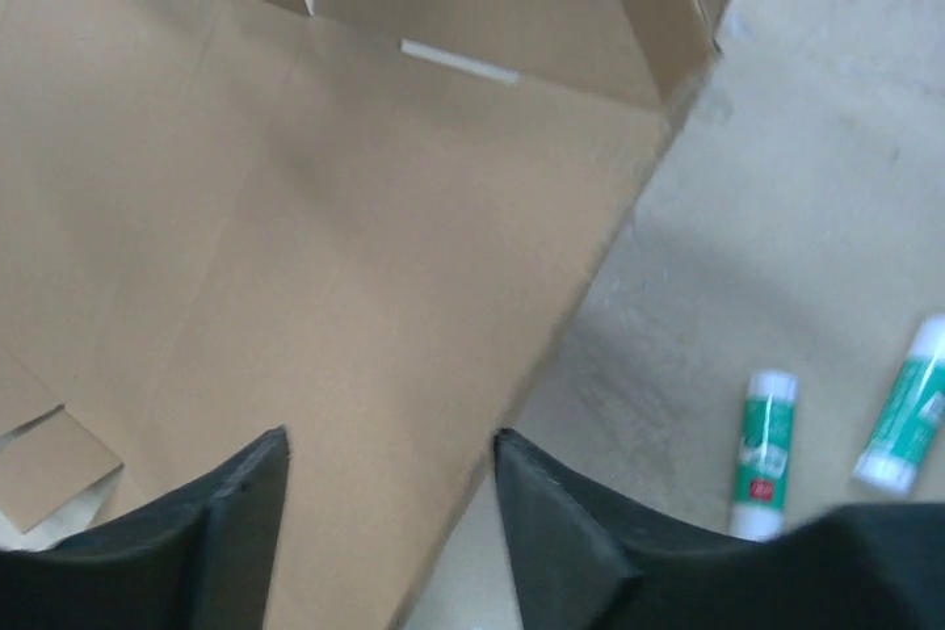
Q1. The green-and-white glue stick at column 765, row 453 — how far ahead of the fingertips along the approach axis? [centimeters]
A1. 4.4 cm along the approach axis.

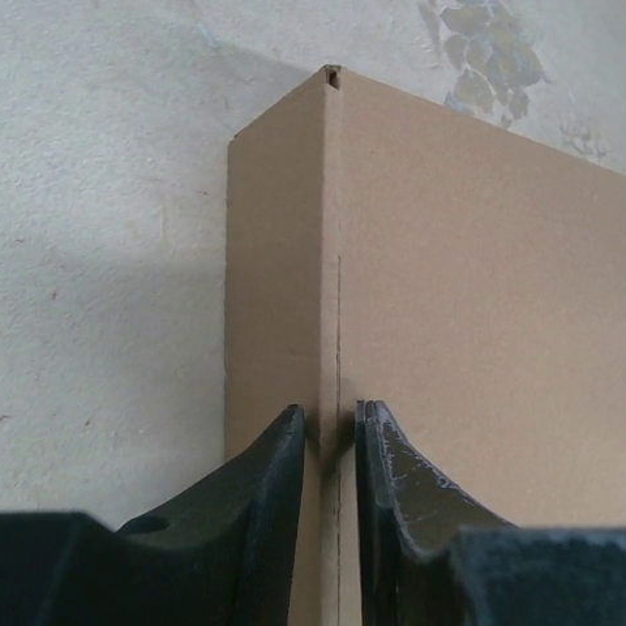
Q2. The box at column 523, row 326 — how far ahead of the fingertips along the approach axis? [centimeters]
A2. 5.0 cm along the approach axis.

